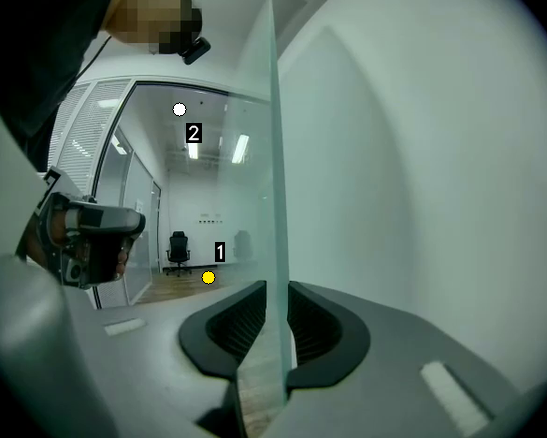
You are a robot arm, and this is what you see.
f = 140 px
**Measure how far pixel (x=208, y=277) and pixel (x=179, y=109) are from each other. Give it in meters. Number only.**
3.64

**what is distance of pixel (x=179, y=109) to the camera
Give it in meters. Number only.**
2.15

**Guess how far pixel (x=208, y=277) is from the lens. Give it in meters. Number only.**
2.92

